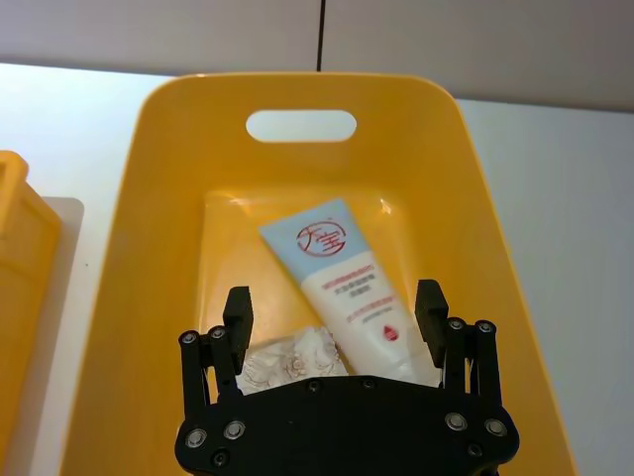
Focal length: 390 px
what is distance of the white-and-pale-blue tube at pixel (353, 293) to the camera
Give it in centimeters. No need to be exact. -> 29 cm
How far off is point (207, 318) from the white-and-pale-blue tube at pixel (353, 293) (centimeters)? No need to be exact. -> 11 cm
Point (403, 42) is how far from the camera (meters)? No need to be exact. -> 0.37 m
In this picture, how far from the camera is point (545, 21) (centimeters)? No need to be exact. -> 34 cm
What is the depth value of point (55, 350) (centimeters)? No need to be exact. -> 28 cm
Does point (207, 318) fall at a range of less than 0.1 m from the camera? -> no
